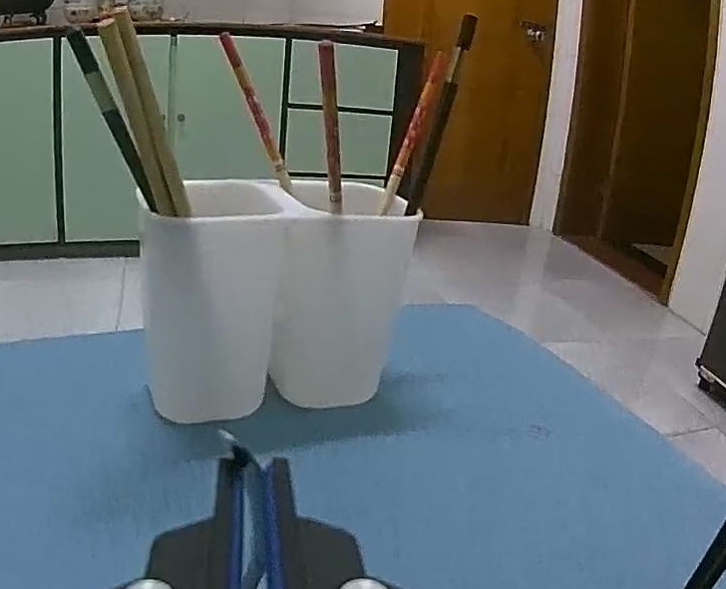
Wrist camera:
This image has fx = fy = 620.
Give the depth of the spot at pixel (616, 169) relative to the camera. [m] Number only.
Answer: 2.8
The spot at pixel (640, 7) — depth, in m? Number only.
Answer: 2.5
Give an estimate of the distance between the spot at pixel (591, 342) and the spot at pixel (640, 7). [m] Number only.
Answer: 1.8
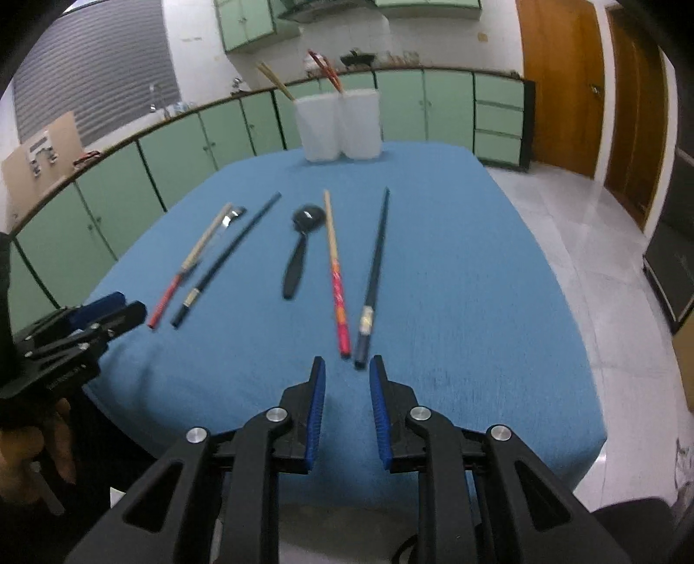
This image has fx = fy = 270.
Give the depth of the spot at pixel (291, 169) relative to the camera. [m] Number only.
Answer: 0.4
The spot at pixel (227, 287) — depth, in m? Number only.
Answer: 0.2
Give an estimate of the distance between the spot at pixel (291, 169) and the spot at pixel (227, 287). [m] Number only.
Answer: 0.3
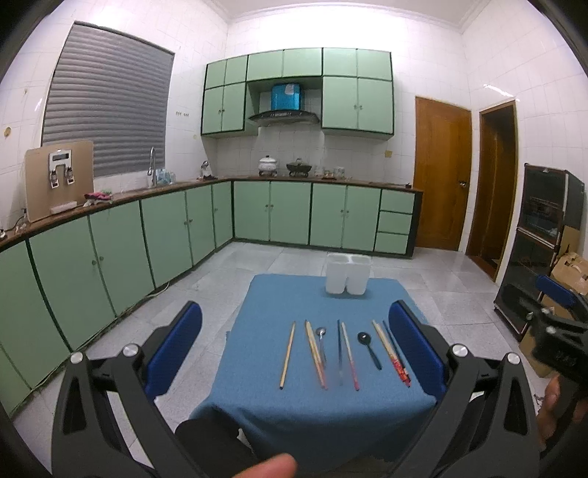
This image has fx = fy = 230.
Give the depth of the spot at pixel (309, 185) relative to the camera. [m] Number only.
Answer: 2.3
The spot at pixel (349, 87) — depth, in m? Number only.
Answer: 2.0
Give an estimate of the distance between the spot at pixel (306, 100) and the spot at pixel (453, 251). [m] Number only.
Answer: 2.9
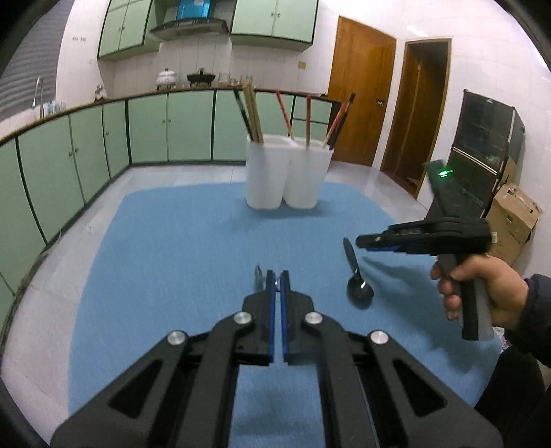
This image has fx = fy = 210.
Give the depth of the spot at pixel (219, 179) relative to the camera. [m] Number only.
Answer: 1.7
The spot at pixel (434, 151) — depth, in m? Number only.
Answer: 1.7
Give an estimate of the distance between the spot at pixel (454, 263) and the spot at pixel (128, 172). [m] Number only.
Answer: 2.4
